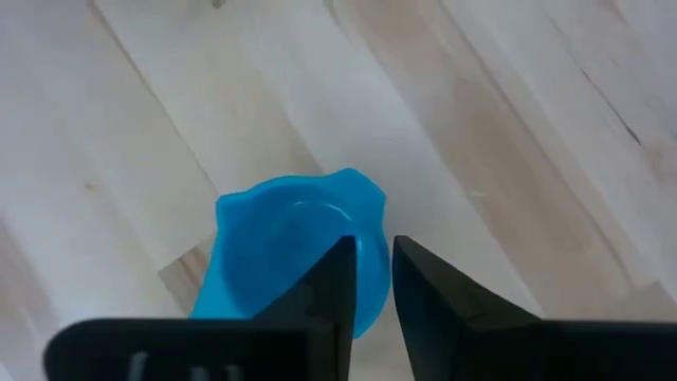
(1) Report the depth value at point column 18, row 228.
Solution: Approx. 15cm.
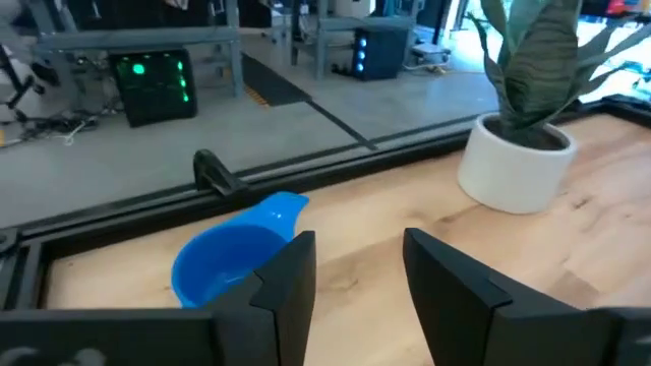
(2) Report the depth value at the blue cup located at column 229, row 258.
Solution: Approx. 24cm.
